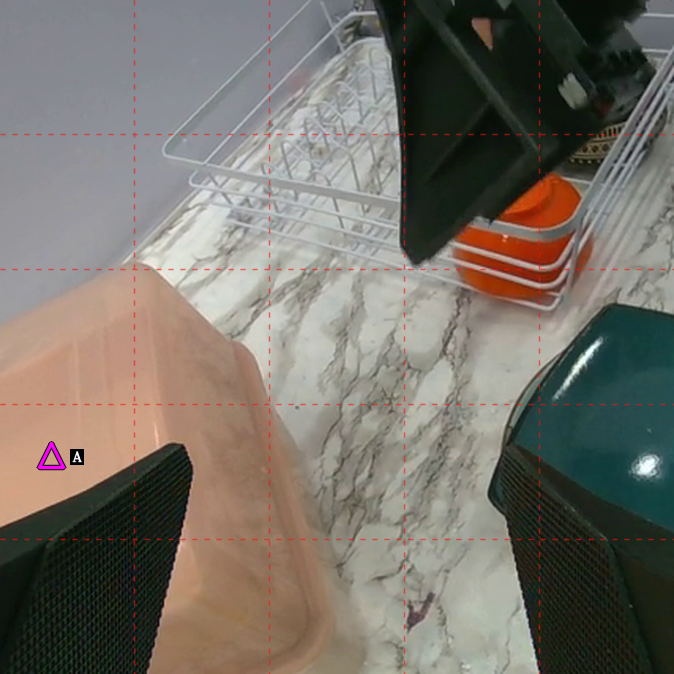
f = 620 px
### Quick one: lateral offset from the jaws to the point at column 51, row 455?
131 millimeters to the left

